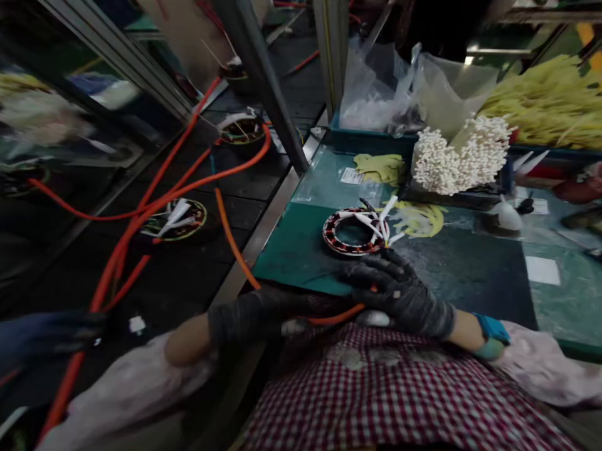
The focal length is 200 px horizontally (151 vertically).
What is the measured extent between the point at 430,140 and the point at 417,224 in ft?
0.677

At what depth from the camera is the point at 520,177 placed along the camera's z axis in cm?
35.0

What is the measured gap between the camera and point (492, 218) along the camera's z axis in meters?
0.334

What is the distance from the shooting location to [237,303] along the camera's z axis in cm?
28.6

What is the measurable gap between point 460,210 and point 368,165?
0.250 metres

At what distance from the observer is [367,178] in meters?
0.463

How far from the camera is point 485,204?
0.345 metres

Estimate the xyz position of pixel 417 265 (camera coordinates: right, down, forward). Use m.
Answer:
(0.224, 0.102, 0.346)

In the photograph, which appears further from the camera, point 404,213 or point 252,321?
point 404,213

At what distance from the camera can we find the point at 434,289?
322 millimetres

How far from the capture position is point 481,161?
0.274 metres

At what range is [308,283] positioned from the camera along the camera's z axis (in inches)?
15.08

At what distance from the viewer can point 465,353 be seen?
0.727 ft

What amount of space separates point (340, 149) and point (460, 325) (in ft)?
1.699

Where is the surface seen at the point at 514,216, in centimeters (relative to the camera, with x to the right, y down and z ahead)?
(38.9, -2.1, 30.1)

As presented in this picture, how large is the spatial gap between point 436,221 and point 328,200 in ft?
0.793

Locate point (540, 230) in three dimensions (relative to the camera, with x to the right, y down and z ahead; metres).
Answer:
(0.479, 0.013, 0.321)

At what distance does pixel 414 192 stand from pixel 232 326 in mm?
444

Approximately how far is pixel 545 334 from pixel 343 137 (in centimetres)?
57.0
